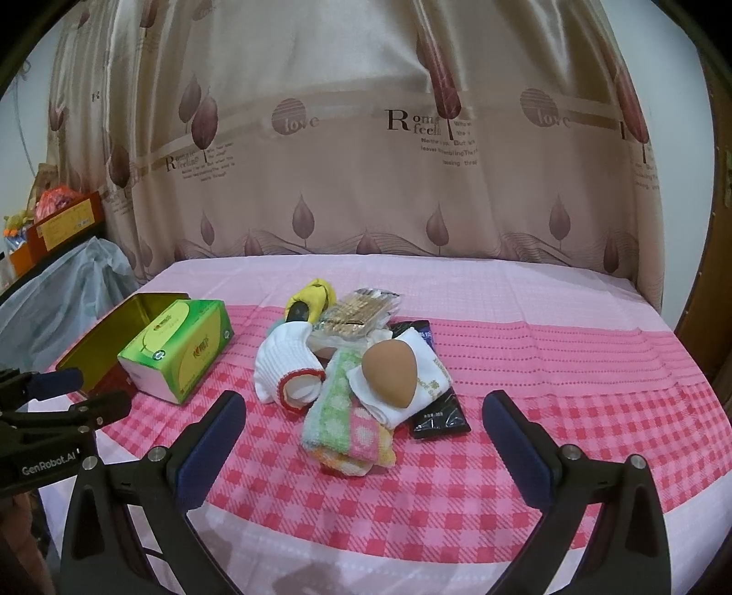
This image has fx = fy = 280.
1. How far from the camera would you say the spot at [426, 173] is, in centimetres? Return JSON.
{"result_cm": 45.3}
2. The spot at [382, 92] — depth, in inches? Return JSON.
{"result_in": 15.1}
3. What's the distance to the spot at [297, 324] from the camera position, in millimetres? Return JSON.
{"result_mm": 272}
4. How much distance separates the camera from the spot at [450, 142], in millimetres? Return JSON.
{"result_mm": 373}
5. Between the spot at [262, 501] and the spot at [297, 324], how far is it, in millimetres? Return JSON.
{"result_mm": 168}
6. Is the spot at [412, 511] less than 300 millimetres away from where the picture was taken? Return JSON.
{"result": true}
